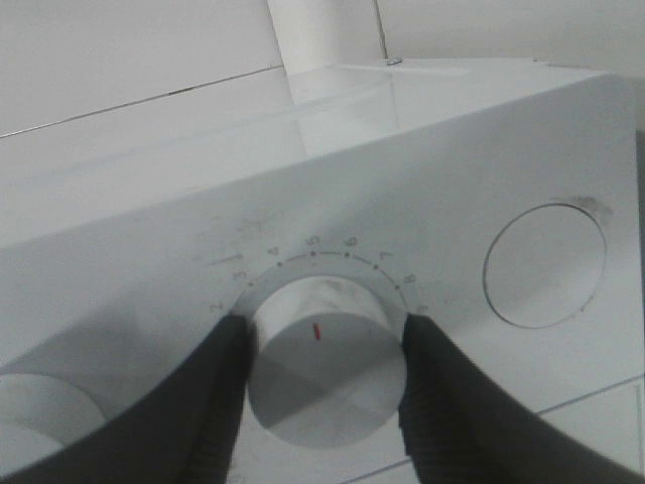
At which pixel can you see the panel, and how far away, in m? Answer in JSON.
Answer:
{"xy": [544, 264], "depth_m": 0.131}

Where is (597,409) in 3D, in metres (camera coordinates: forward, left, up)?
(0.150, -0.081, -0.055)

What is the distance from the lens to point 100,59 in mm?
675

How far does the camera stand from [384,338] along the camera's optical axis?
0.361 ft

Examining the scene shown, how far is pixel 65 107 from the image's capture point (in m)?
0.674

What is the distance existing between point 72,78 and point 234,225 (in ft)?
2.170

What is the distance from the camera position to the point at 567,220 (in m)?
0.129

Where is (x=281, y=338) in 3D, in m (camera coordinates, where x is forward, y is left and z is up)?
(0.107, 0.009, -0.024)

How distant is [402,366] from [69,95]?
691mm

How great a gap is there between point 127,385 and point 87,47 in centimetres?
66.1

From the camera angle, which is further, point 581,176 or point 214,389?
point 581,176

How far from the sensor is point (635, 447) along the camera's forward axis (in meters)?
0.156

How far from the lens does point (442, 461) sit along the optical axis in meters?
0.093

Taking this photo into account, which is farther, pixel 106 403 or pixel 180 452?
pixel 106 403

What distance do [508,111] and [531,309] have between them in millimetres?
53

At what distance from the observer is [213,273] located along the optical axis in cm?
11.7

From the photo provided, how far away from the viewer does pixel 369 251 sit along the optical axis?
121mm

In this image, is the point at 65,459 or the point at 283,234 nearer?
the point at 65,459
